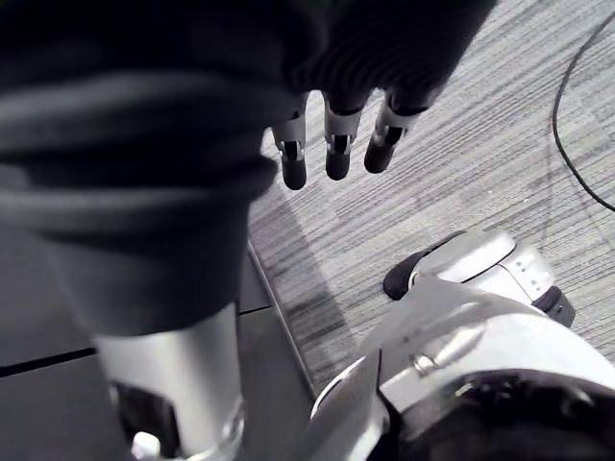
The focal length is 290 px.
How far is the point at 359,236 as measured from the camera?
65.5 centimetres

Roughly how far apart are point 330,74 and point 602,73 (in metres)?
0.741

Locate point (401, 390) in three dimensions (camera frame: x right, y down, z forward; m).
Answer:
(0.039, 0.057, 0.111)

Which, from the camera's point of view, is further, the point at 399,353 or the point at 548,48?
the point at 548,48

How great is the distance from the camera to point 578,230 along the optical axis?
516 mm

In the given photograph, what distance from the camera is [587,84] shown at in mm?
511

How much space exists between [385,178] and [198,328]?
2.070 ft

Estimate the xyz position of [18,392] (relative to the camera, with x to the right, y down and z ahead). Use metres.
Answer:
(-0.165, 0.089, 0.167)

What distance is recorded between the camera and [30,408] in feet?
0.555

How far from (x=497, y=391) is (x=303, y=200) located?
0.640 meters

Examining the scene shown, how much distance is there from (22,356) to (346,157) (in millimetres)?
235

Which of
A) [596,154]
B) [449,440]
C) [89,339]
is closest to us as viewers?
[449,440]

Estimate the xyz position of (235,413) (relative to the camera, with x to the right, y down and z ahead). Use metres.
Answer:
(-0.018, 0.048, 0.081)

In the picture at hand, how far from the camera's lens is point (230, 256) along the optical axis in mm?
67

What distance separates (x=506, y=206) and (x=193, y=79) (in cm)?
65.9

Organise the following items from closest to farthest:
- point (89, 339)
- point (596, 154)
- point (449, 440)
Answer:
point (449, 440) < point (89, 339) < point (596, 154)

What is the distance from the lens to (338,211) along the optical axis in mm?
677

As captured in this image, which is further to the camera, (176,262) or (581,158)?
(581,158)

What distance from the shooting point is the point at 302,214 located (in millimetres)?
712

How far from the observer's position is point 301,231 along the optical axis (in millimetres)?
710

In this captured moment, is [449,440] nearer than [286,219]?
Yes

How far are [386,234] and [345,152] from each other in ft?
1.618

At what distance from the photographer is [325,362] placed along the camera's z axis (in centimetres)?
65.1
